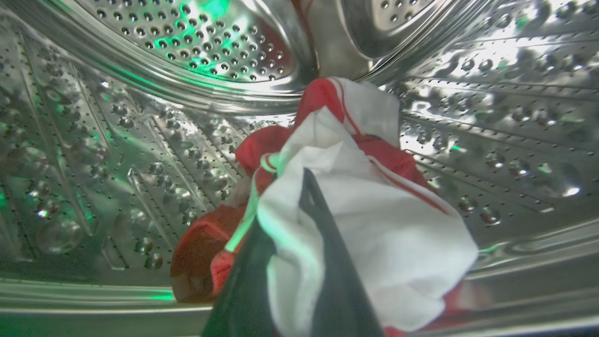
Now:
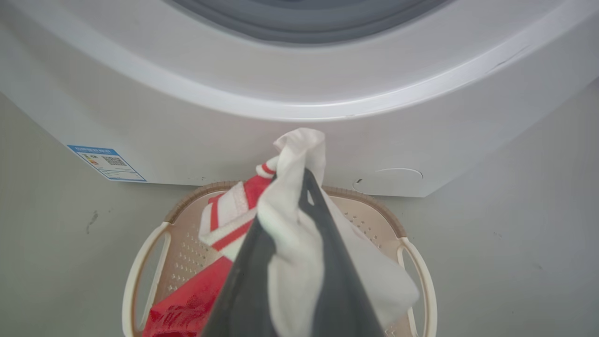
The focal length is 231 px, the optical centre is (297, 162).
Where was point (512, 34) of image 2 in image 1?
out of view
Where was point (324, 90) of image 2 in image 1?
out of view
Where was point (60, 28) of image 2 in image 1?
out of view
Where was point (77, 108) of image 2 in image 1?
out of view
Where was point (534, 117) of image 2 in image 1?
out of view
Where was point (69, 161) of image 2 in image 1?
out of view
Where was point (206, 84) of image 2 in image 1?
out of view
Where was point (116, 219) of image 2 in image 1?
out of view
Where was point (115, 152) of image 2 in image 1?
out of view
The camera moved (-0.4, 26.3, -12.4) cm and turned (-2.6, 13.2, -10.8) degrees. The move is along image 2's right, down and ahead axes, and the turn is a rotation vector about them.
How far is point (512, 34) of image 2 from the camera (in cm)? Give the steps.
Match in image 1: out of view, so can't triangulate
Estimated depth ≈ 18.7 cm
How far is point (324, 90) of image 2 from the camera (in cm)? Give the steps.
Match in image 1: out of view, so can't triangulate
Estimated depth ≈ 25.1 cm
